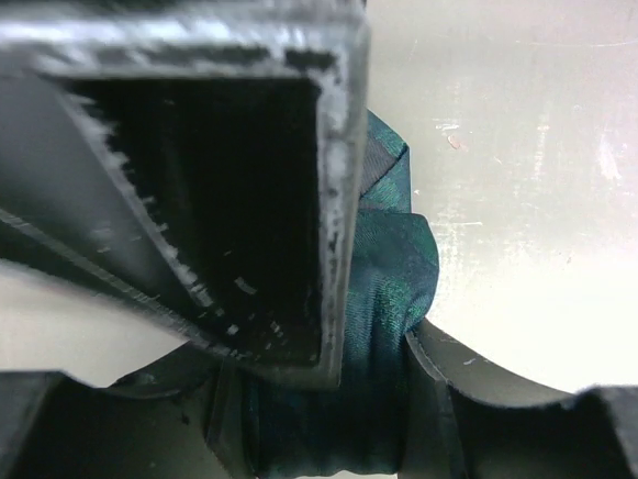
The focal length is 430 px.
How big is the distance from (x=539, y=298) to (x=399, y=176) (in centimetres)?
6.7

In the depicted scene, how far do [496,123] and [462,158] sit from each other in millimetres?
17

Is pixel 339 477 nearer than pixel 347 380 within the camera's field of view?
No

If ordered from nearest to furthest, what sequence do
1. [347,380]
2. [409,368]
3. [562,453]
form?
[562,453]
[409,368]
[347,380]

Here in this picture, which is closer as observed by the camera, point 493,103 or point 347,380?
point 347,380

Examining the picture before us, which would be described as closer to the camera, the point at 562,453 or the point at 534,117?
the point at 562,453

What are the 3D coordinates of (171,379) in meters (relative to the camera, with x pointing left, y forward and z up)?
(0.026, 0.076, -0.025)

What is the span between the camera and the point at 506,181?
152 millimetres

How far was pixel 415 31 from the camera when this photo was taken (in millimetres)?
152

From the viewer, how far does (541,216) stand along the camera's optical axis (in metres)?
0.152

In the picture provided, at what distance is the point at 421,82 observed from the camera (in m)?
0.152

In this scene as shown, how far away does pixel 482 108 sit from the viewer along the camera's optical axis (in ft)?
0.498

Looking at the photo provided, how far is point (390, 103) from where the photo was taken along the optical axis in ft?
0.502

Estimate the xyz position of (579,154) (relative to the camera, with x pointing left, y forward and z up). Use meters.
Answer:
(-0.093, 0.151, 0.030)

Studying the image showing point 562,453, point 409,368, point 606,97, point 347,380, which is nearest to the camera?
point 562,453

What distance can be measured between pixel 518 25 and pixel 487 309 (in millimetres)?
101

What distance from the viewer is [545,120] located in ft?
0.495

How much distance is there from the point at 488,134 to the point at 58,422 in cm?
15.3

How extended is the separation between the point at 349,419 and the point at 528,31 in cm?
14.3

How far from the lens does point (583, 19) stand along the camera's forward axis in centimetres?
15.0

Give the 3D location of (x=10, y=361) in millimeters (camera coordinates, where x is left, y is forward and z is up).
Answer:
(115, 159, -46)

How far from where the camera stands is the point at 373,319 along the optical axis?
0.355ft

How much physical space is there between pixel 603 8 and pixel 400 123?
0.082m
